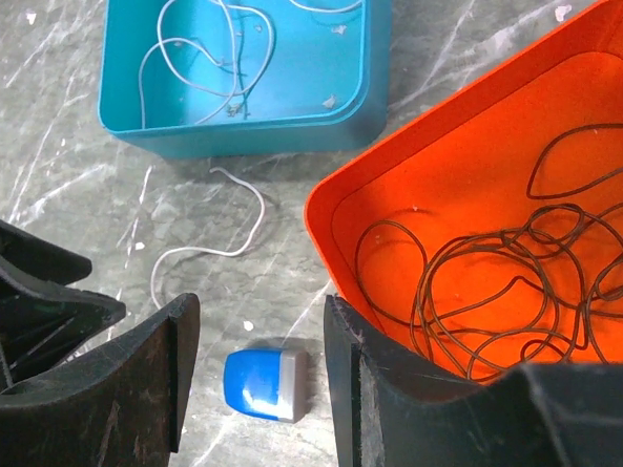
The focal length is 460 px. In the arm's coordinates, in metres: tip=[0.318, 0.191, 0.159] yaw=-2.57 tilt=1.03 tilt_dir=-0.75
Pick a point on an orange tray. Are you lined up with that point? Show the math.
Orange tray: pixel (621, 67)
Going straight down, the gripper lands at: (363, 303)
Error right in the picture ≈ 0.142 m
Error up in the picture ≈ 0.124 m
Picture right, in the arm's axes = (cos(yaw), sin(yaw)) = (cos(-2.57), sin(-2.57)) = (-0.841, -0.541)
Picture up, in the arm's axes = (-sin(yaw), cos(yaw)) = (0.541, -0.841)
Move = error right × picture right + error up × picture up = 0.142 × (-0.841, -0.541) + 0.124 × (0.541, -0.841) = (-0.052, -0.181) m
Target = tip + move = (0.318, 0.191) + (-0.052, -0.181) = (0.266, 0.010) m
Length of the move = √((-0.052)² + (-0.181)²) = 0.188 m
Lined up (within 0.02 m)? 0.188 ≥ 0.02, so no
